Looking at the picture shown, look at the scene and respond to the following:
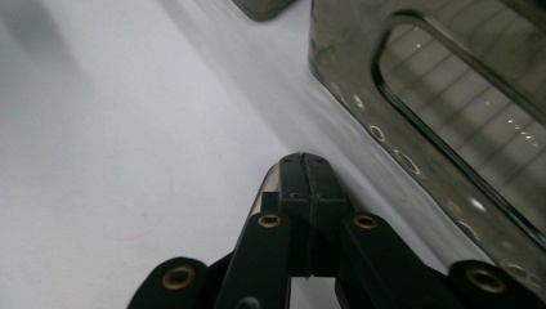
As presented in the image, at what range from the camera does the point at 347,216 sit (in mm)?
69

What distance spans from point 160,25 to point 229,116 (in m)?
0.067

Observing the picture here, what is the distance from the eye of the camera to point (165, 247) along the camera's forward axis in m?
0.112

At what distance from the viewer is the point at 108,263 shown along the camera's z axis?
11.3cm

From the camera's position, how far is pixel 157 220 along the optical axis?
0.380 feet

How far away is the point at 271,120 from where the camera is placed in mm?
124

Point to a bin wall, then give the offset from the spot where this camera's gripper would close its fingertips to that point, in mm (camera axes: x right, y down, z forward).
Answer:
(451, 110), offset (66, -25, 4)

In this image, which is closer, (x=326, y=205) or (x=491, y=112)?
(x=326, y=205)

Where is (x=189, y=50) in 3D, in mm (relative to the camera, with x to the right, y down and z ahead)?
(-41, -52, 139)

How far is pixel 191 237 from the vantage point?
0.369 ft

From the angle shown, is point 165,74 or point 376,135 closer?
point 376,135

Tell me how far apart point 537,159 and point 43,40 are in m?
0.238

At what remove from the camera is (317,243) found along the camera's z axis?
73mm

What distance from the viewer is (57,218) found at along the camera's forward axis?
120 mm

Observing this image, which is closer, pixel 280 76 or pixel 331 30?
pixel 331 30

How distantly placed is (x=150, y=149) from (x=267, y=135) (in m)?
0.053

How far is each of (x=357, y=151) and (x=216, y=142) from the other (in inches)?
2.37

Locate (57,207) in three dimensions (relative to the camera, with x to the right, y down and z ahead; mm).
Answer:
(-94, 23, 121)
